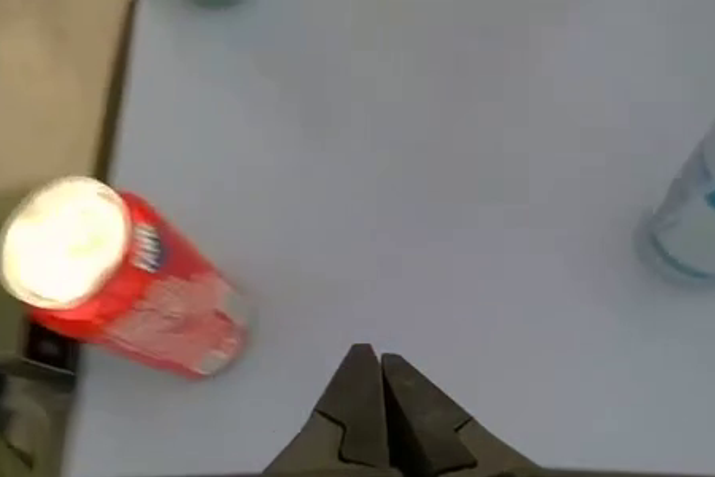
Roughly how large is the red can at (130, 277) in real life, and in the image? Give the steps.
Physical size: about 12.4 cm
Opposite edges: (3, 227), (247, 323)
Size in pixels = sqrt((247 - 3)^2 + (323 - 227)^2) = 262 px
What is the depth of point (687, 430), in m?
0.234
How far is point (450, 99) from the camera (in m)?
0.334
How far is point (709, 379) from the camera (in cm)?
24.1
